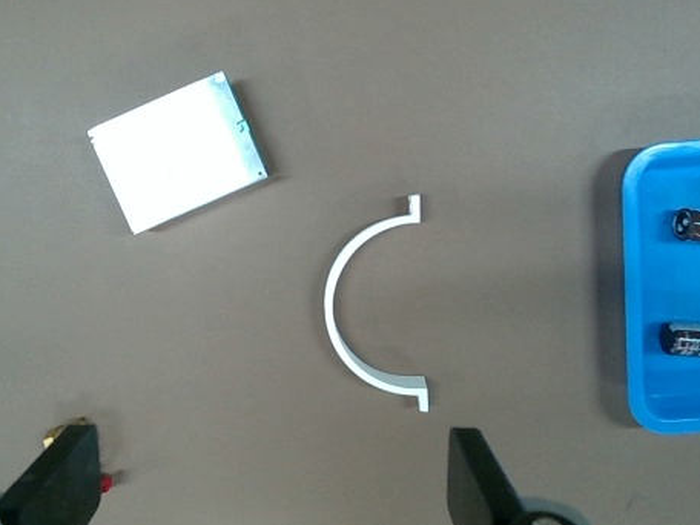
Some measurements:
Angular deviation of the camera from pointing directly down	9°
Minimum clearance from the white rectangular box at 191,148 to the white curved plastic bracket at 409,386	3.7 in
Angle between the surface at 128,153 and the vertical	89°
